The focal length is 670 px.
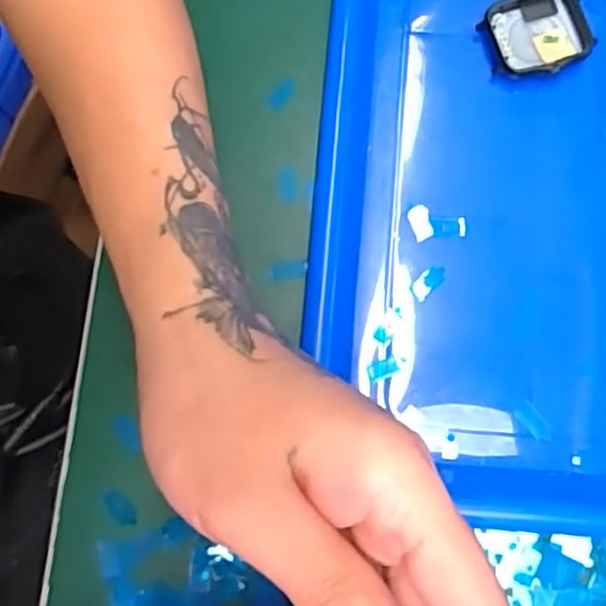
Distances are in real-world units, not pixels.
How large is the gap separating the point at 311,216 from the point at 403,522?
158 mm

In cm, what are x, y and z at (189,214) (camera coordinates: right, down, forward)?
(-3.6, -2.9, 21.8)

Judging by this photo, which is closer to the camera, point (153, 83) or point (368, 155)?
point (153, 83)

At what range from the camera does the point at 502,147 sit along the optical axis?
0.956 ft

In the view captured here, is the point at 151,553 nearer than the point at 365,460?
No

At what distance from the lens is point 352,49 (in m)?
0.307

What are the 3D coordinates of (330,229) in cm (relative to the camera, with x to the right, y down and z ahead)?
(1.3, -3.3, 29.5)

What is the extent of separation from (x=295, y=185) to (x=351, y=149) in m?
0.031

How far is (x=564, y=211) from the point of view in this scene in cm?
29.0

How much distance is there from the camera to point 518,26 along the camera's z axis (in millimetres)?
295

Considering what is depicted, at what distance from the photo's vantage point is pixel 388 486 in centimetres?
17.3

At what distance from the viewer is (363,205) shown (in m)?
0.294

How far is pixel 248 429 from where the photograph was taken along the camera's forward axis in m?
0.180

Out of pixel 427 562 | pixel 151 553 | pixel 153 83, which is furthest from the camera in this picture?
pixel 151 553

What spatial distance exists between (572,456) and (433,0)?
8.43 inches

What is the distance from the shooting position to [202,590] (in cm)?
27.6

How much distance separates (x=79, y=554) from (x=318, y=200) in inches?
6.88

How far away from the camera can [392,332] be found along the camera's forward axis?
28.2 centimetres

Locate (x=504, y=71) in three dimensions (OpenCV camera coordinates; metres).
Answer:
(0.091, -0.104, 0.290)

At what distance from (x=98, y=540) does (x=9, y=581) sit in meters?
0.105

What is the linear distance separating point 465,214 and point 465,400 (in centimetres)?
8.0

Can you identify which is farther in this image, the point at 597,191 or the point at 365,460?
the point at 597,191

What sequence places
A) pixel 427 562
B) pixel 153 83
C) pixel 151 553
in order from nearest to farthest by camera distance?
pixel 427 562, pixel 153 83, pixel 151 553
